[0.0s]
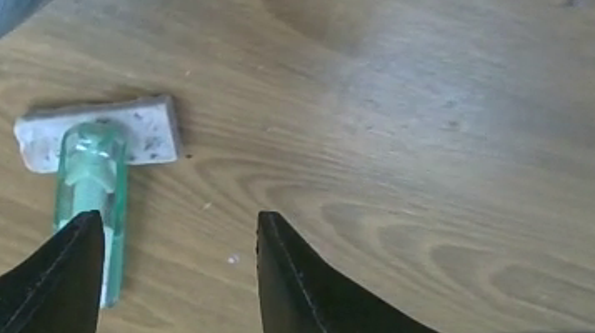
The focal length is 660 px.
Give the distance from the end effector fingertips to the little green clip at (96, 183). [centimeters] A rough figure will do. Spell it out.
seven centimetres
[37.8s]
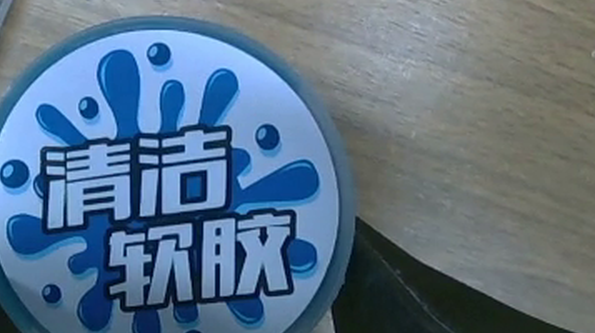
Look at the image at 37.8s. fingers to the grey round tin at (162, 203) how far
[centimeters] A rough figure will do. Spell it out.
five centimetres
